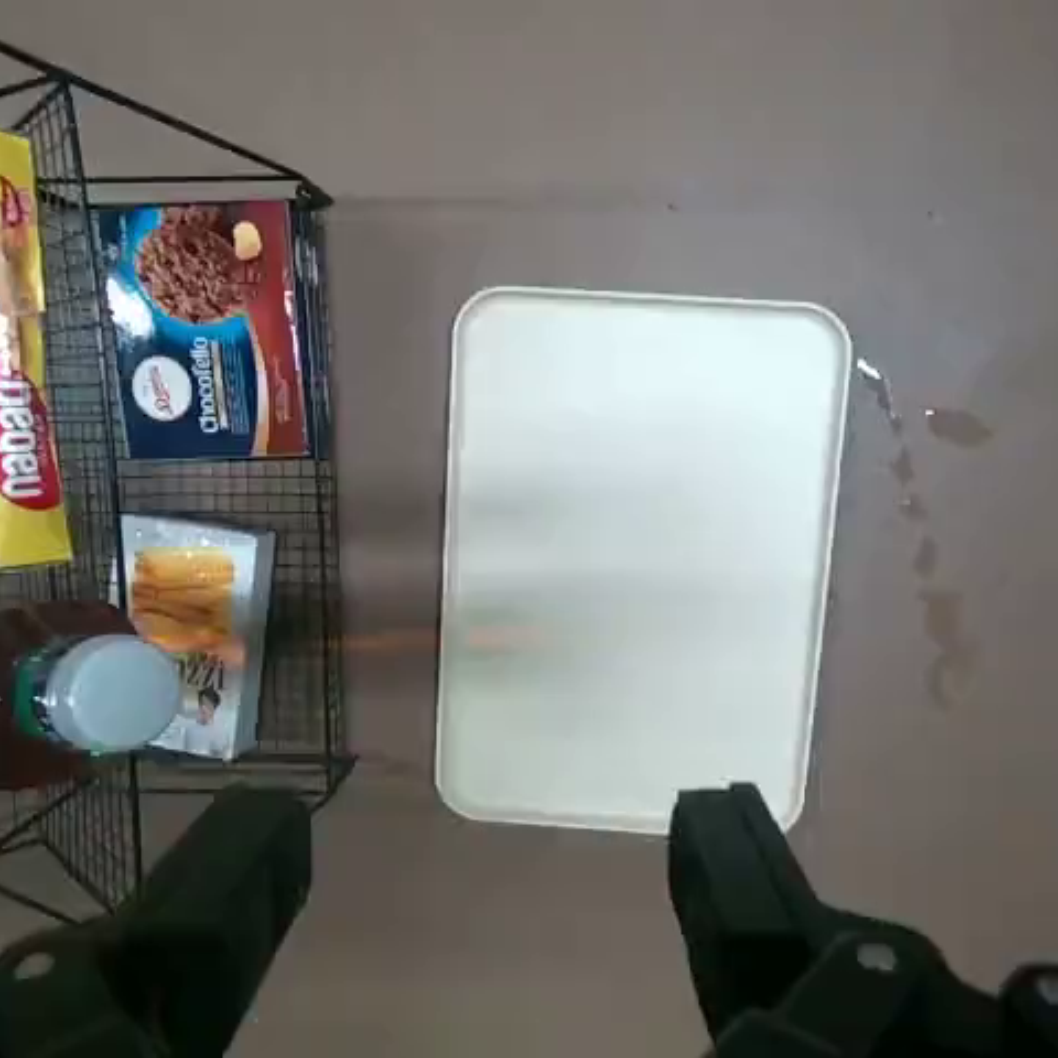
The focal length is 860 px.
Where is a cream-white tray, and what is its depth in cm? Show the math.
Pixel: (638, 549)
Endpoints: (625, 831), (655, 294)
Size in pixels = √((655 − 625)² + (831 − 294)²) = 538 px
True size ≈ 38.5 cm
Depth = focal length × true size / size in pixels = 860 × 38.5 / 538 = 61.5 cm
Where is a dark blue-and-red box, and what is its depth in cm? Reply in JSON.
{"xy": [212, 329], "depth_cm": 53.0}
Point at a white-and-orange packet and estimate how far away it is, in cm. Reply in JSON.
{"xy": [197, 629], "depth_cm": 57.0}
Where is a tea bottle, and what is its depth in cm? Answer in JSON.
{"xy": [9, 695], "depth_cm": 31.1}
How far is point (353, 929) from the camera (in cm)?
65.2
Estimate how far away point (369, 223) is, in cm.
57.8
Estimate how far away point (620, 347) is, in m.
0.580
